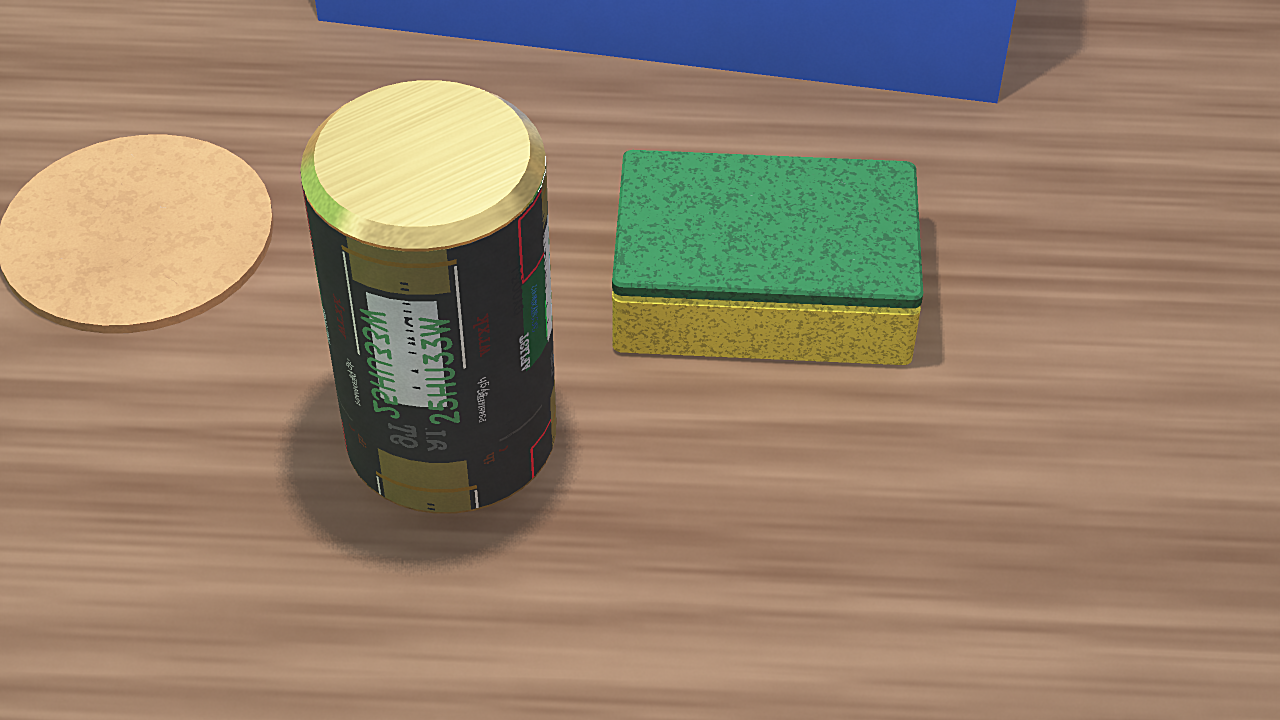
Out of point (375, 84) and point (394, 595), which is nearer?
point (394, 595)

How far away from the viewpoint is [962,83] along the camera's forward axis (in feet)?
2.368

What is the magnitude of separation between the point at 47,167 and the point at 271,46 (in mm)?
100

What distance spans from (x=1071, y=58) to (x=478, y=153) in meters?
0.305

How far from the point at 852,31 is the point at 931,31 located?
0.028 m

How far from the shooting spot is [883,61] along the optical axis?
0.721 m

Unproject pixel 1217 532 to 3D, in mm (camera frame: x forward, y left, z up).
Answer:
(596, -175, -52)

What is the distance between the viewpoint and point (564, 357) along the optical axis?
0.641m

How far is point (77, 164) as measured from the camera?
27.35 inches

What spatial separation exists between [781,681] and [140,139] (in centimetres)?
31.3

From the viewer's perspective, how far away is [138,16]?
756 mm

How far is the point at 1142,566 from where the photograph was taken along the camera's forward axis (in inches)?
23.14

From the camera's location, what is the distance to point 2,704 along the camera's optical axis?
21.80 inches

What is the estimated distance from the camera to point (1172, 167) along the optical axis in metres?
0.704

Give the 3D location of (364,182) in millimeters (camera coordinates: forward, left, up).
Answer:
(519, 73, 47)

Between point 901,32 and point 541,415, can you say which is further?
point 901,32

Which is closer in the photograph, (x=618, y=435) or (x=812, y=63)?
(x=618, y=435)
